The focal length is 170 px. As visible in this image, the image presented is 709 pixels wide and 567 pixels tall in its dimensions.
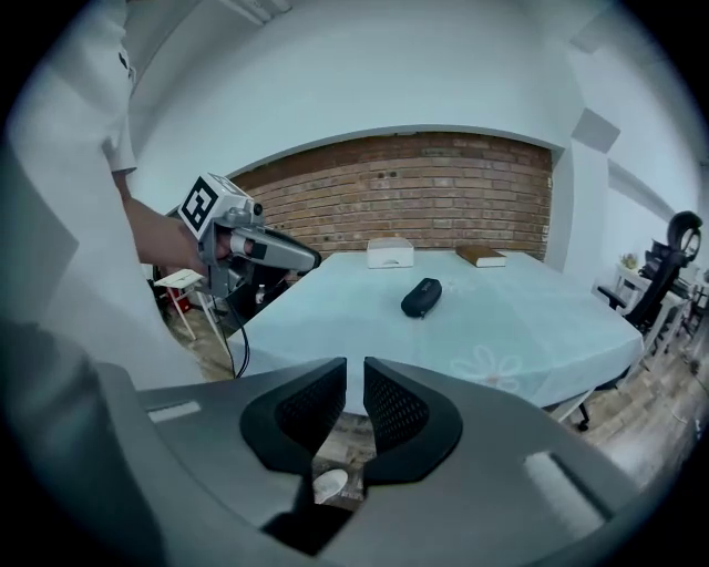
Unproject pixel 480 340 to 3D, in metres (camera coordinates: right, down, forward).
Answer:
(0.261, 0.127, 0.295)

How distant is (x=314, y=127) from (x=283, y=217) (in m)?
0.623

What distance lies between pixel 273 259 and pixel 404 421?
0.194 meters

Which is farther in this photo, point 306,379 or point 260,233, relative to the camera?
point 260,233

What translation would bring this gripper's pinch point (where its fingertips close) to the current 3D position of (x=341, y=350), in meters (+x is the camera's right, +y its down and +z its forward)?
(-0.022, 0.090, 0.219)

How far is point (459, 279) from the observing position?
0.558 m

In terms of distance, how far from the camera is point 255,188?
1.066m

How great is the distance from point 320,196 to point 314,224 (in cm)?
18.7

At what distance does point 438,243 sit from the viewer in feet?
3.089

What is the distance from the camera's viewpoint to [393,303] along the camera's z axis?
0.464m

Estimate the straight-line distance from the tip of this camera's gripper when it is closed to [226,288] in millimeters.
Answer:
195

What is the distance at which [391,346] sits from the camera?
32.5cm

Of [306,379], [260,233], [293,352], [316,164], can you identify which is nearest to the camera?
[306,379]

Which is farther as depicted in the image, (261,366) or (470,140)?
(470,140)

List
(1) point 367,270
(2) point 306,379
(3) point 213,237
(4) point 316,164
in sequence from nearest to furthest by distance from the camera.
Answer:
(2) point 306,379, (3) point 213,237, (1) point 367,270, (4) point 316,164

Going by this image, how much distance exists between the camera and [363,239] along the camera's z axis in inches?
40.90

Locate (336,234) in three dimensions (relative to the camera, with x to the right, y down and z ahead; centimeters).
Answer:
(-13.0, -30.1, 106.6)

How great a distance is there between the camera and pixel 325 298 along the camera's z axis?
1.735 feet

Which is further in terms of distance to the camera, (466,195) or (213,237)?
(466,195)

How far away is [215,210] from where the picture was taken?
149 mm

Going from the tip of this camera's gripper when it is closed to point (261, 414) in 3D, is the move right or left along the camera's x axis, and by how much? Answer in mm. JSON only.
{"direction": "left", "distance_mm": 28}

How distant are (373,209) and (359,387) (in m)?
0.920

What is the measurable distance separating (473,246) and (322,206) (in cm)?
91.9

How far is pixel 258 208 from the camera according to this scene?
0.210 m

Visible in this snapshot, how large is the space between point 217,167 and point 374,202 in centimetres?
124.4

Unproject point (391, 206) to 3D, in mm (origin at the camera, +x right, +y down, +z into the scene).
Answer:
(207, -432, 923)

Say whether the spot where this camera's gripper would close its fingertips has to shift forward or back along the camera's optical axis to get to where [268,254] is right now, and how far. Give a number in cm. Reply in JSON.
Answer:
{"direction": "forward", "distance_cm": 7.5}
